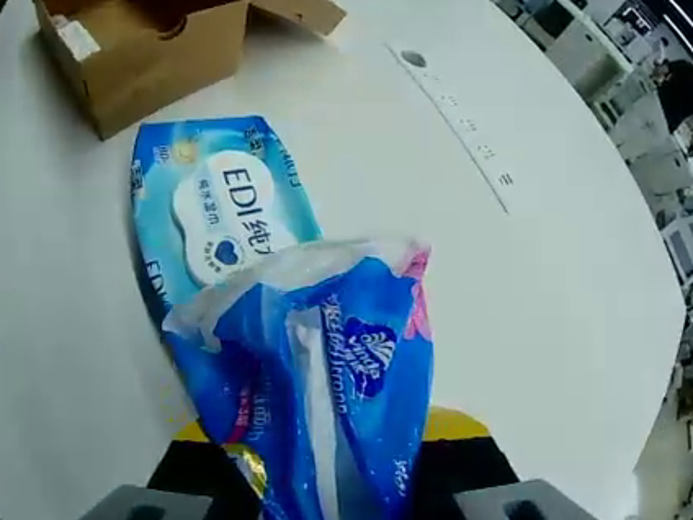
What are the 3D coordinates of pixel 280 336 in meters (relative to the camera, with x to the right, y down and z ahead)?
(-0.015, 0.017, 0.076)

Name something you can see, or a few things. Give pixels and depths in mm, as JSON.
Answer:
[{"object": "soft blue tissue pack", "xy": [330, 380], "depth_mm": 73}, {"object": "box", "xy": [143, 12], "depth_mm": 293}]

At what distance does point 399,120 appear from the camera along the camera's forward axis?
34.9cm

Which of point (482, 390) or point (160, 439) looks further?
point (482, 390)

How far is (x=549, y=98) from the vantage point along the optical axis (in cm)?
55.0

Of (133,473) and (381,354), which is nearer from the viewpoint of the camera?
(381,354)

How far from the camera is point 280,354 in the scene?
73mm

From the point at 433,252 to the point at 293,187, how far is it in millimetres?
139

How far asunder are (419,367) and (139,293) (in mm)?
201

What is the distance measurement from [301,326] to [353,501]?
4.4 cm

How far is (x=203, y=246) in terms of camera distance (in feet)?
0.616

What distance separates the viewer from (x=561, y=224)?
1.287ft

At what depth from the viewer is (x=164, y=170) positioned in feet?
0.641

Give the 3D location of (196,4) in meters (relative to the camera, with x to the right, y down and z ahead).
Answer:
(-0.152, -0.267, 0.260)

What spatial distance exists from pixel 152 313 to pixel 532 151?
1.636 ft

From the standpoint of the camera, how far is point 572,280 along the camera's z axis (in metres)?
0.363

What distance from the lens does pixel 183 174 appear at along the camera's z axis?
0.655 feet

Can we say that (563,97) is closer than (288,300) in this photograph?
No
